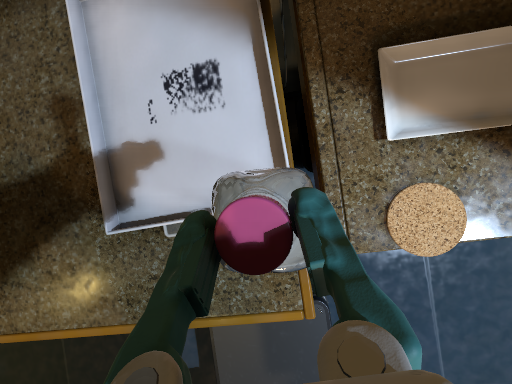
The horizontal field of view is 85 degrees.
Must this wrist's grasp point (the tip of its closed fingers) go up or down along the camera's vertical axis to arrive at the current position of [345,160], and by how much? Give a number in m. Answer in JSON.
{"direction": "up", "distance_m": 0.057}

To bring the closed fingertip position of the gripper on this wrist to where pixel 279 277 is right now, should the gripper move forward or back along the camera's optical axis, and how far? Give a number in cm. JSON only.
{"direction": "forward", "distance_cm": 24.9}

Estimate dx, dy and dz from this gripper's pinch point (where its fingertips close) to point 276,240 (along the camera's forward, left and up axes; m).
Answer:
(-0.017, -0.008, -0.005)

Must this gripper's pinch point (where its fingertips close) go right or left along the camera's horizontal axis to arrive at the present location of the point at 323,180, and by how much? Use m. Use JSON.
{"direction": "right", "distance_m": 0.097}

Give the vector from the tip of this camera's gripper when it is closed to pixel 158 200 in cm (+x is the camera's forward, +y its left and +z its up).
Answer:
(26.6, 13.7, 0.1)

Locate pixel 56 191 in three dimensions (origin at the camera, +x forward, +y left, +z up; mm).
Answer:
(415, 299, 1)

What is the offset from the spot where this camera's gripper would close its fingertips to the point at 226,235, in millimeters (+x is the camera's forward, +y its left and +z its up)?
(-15, 11, -4)

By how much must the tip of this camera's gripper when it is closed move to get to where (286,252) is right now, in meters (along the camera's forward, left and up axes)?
(-0.017, -0.012, -0.010)

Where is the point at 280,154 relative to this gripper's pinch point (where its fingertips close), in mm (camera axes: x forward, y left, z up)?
(242, -32, 62)

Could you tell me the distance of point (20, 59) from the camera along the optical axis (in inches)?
16.52

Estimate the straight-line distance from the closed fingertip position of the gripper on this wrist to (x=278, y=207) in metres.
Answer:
0.021

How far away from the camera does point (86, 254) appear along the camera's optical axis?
41.0 cm

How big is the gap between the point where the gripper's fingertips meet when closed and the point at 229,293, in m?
0.291

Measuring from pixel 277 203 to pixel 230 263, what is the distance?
30 mm

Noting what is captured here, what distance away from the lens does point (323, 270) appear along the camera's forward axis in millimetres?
84

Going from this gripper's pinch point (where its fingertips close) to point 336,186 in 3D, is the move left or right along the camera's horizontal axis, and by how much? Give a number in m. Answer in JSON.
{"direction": "right", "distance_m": 0.114}

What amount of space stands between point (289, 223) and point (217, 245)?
0.096 ft

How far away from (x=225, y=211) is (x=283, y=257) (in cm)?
2.8

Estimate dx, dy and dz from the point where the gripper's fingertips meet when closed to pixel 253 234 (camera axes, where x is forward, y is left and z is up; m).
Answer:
(-0.016, 0.001, -0.003)

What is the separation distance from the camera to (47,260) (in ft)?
1.376
